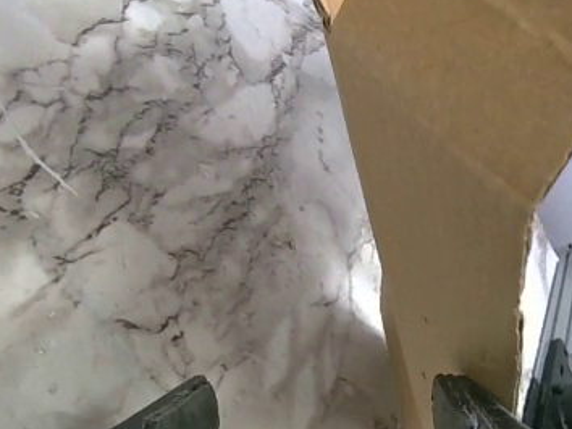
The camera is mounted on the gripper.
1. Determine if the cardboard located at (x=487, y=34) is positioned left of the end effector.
no
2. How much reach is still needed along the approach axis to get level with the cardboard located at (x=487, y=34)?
about 1.7 cm
